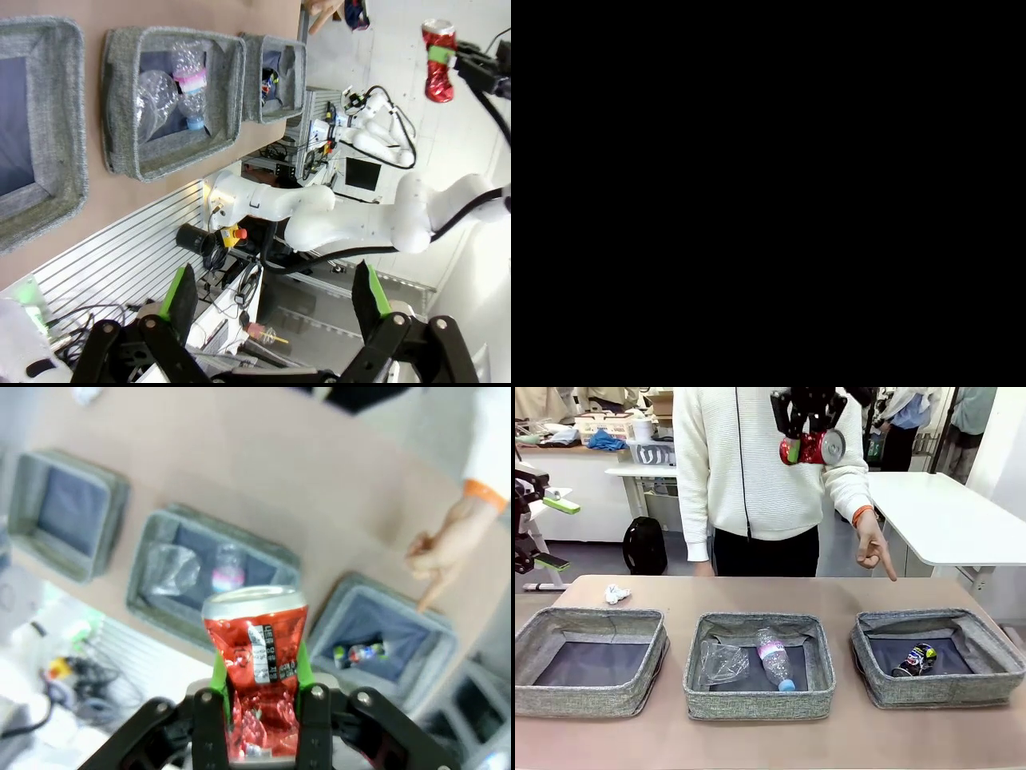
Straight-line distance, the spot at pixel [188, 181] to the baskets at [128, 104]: 29.8 cm.
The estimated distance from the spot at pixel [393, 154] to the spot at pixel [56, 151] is 188.4 cm.
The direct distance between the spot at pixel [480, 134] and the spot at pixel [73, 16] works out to 375.9 cm.
